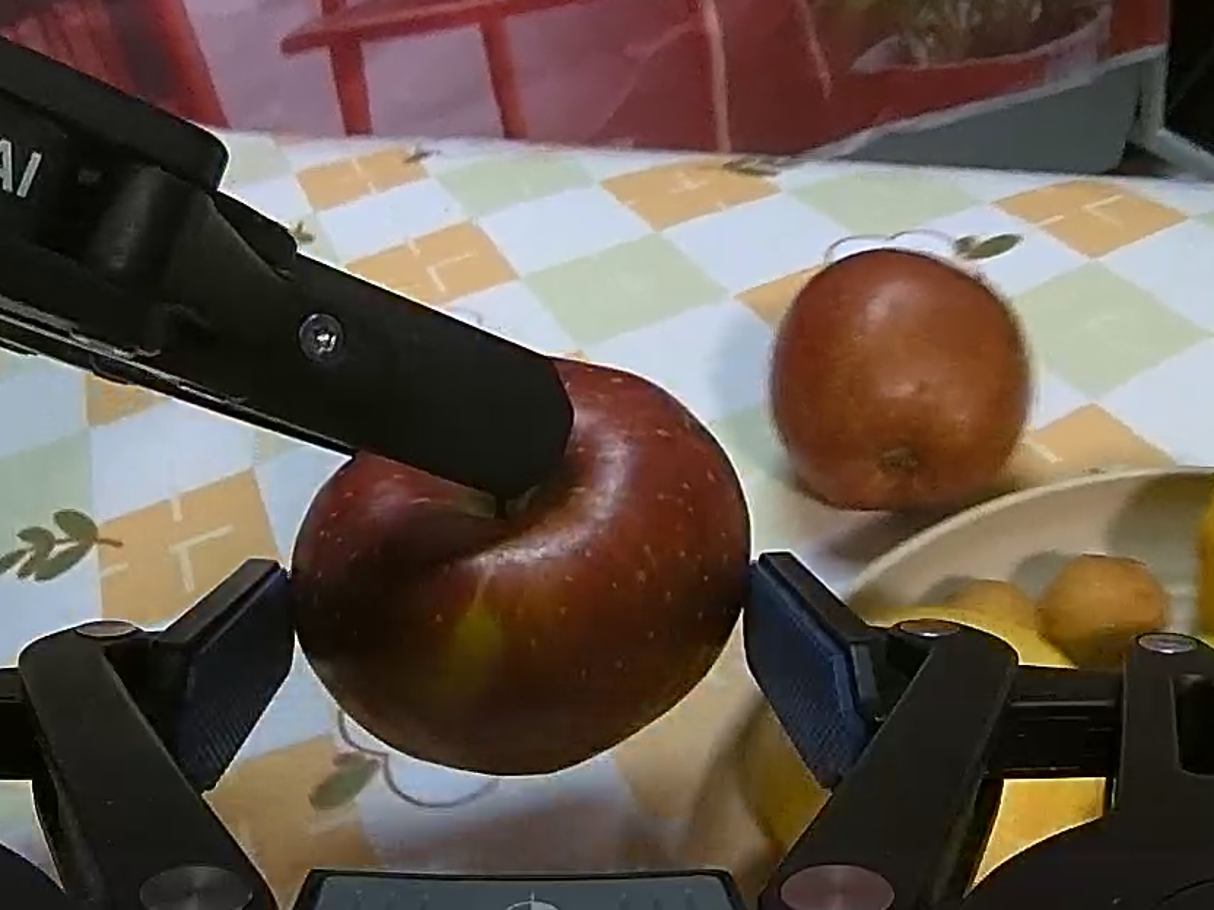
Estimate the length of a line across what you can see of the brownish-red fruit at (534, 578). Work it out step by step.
Real size: about 5.9 cm
Opposite edges: (321, 678), (738, 483)
Size in pixels = sqrt((738 - 321)^2 + (678 - 483)^2) = 460 px
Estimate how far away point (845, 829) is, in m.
0.063
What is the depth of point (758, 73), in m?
0.957
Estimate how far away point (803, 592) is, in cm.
12.0
